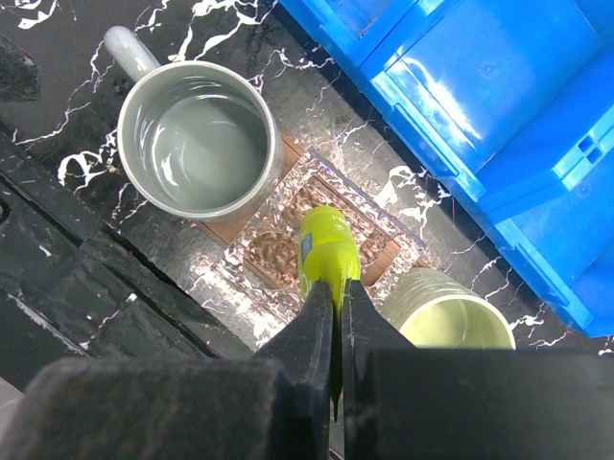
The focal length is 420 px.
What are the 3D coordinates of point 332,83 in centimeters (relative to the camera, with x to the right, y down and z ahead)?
(2.3, -12.8, 36.4)

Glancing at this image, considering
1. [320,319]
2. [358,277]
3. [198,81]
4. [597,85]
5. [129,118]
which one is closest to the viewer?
[320,319]

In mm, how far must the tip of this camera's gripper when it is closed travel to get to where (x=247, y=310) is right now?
234

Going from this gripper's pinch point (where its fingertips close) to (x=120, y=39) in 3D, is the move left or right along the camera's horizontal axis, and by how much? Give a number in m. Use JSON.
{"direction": "left", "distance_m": 0.113}

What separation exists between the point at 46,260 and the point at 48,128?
106 millimetres

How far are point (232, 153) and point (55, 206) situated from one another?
0.155 m

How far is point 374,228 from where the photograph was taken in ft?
0.874

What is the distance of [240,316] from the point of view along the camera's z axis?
1.215 feet

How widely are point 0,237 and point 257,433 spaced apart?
0.402m

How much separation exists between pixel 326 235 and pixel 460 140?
0.252 meters

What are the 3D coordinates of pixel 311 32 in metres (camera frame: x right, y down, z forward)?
(0.004, -0.157, 0.330)

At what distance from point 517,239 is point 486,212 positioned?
0.036 metres

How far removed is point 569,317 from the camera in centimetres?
34.7

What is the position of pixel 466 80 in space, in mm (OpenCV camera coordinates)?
(147, -137, 371)

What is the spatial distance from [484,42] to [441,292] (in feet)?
0.813

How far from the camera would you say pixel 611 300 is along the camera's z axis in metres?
0.336

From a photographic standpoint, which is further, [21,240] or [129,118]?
[21,240]

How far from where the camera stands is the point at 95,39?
13.68 inches

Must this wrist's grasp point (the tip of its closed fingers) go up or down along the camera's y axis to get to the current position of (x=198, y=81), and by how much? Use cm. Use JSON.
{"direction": "up", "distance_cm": 11.3}

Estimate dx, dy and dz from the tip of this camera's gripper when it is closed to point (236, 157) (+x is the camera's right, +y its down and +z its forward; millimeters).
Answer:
(-59, -75, 178)

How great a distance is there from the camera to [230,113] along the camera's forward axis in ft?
1.063

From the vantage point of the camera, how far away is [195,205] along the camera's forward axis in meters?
0.322

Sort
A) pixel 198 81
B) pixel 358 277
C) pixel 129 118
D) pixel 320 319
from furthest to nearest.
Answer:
1. pixel 198 81
2. pixel 129 118
3. pixel 358 277
4. pixel 320 319

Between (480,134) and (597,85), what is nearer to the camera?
(597,85)

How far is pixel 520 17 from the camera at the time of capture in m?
0.371

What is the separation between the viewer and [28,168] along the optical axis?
0.352 meters

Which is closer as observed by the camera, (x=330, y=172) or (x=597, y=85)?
(x=330, y=172)
